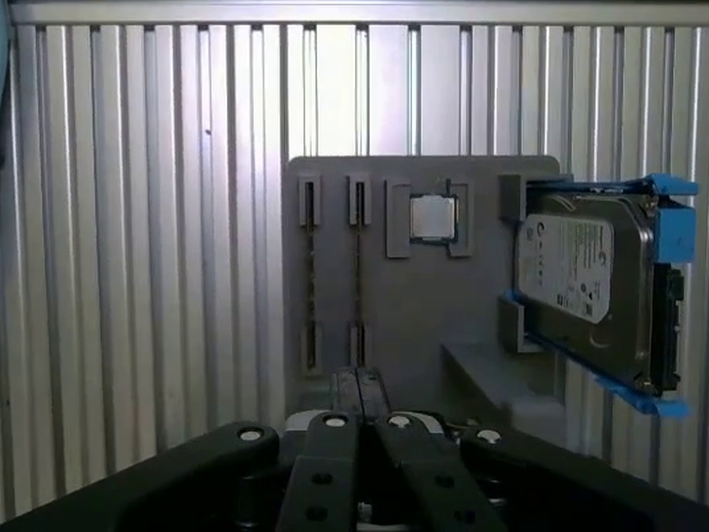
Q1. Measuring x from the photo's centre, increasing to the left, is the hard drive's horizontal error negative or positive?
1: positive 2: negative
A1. 2

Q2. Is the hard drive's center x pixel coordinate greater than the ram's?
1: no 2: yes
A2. 2

